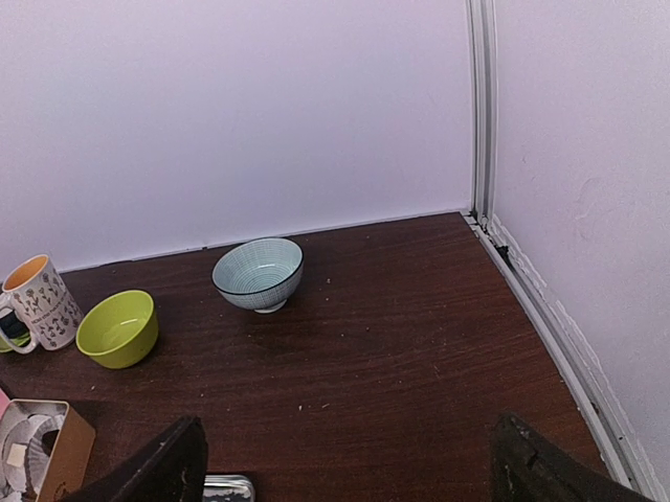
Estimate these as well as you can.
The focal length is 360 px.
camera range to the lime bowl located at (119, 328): 401 mm
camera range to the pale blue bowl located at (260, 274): 446 mm
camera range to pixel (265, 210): 571 mm
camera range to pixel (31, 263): 391 mm
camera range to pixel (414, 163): 539 mm
